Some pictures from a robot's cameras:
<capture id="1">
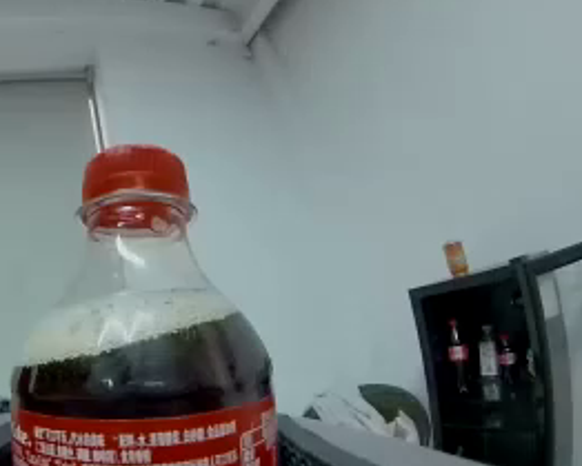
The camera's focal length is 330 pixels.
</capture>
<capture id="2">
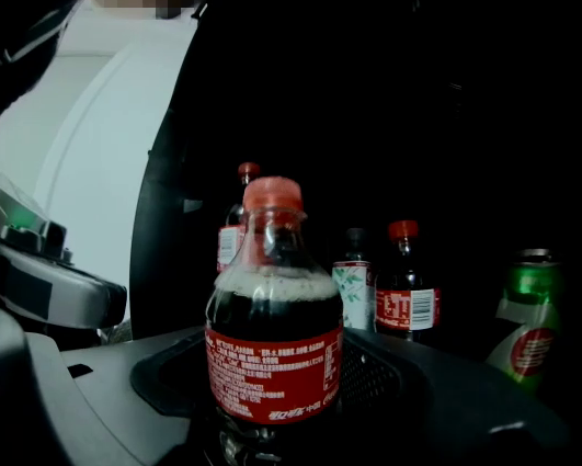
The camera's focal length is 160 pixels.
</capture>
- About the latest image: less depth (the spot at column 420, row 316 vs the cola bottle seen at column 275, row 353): the cola bottle seen at column 275, row 353
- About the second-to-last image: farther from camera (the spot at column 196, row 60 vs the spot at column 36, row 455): the spot at column 196, row 60
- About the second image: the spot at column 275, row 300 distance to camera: 0.05 meters
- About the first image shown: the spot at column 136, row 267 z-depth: 0.08 meters
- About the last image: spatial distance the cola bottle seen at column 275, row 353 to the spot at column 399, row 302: 0.12 meters
